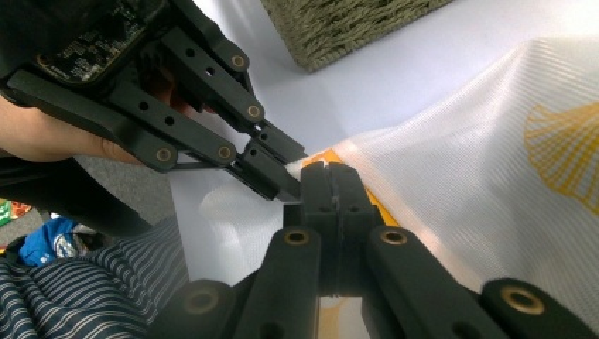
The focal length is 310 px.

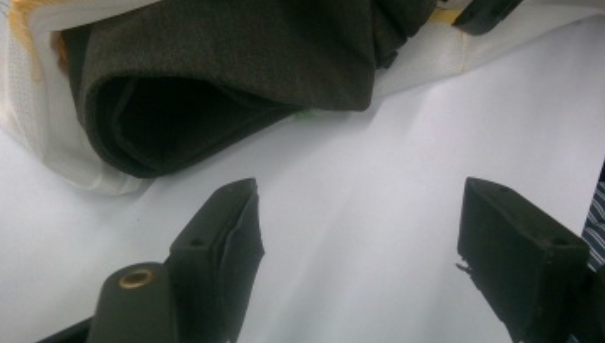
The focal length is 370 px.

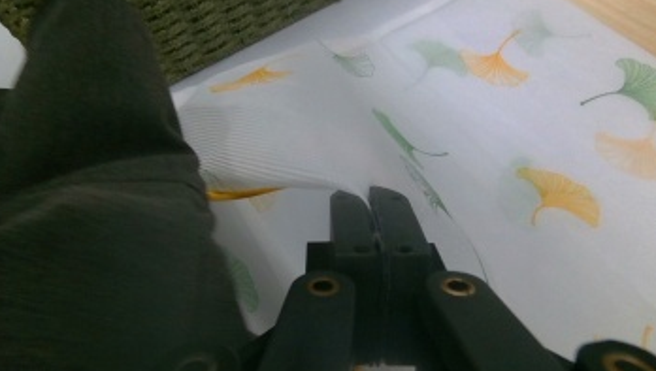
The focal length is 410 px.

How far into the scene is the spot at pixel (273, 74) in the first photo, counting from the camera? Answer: 21.2 centimeters
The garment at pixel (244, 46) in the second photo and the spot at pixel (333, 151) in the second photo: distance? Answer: 7.3 centimeters
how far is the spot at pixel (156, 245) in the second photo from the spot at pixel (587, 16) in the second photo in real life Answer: 31.5 centimeters
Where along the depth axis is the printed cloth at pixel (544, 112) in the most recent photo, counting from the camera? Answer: 29.7 centimeters
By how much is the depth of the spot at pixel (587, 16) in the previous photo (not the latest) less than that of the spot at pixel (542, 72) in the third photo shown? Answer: 6.5 centimeters
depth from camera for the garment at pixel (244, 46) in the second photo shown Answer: 14.8 centimeters
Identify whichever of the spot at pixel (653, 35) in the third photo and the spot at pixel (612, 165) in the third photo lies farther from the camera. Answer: the spot at pixel (653, 35) in the third photo
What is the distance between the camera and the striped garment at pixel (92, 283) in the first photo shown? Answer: 25.7 centimeters
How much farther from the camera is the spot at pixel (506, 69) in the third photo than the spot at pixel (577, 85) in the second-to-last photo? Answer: 9.6 centimeters
